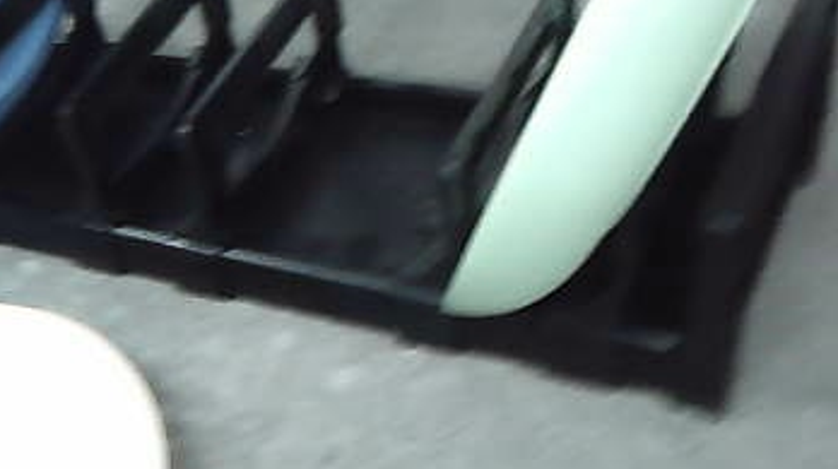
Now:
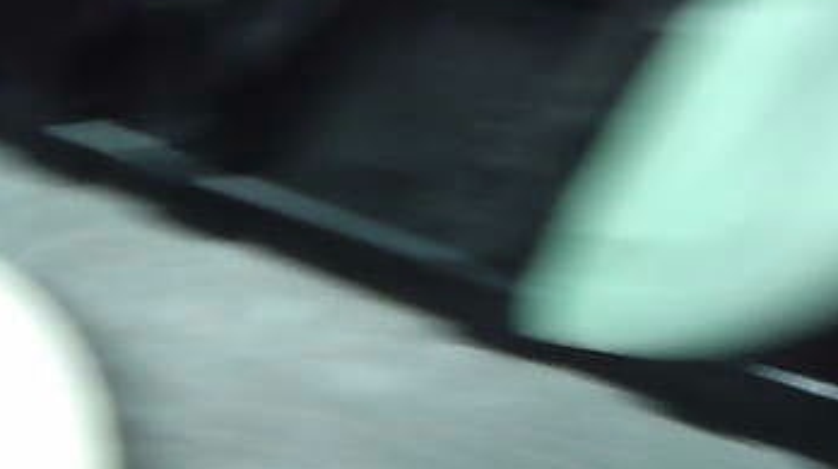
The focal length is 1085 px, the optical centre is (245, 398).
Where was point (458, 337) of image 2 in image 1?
[406, 342]
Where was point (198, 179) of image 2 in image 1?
[213, 252]
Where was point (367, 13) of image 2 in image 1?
[331, 136]
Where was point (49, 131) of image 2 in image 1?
[115, 231]
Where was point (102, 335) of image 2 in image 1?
[152, 369]
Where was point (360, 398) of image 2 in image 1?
[338, 390]
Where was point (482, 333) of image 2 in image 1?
[423, 336]
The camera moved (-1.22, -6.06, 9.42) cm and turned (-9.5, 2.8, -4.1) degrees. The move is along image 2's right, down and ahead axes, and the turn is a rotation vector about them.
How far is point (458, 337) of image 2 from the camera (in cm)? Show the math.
In image 1: (406, 342)
Lens distortion: small
With the camera's turn undone = (406, 342) rotated by (9.5, -2.8, 4.1) degrees = (365, 169)
Shift in y = 169 - 337 = -168 px
Pixels from centre = 169 - 398 = -229 px
Depth = (focal length · move down - pixels from centre · move ahead) / shift = (1085 · (-6.06) - (-229) · 9.42) / (-168) = (-6575.1 - (-2157.18)) / (-168) = -4417.92 / (-168) = 26.3 cm
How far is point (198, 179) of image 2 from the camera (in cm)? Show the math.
In image 1: (213, 252)
Lens distortion: small
With the camera's turn undone = (213, 252) rotated by (9.5, -2.8, 4.1) degrees = (175, 58)
Shift in y = 58 - 179 = -121 px
Pixels from centre = 58 - 398 = -340 px
Depth = (focal length · move down - pixels from centre · move ahead) / shift = (1085 · (-6.06) - (-340) · 9.42) / (-121) = (-6575.1 - (-3202.8)) / (-121) = -3372.3 / (-121) = 27.9 cm
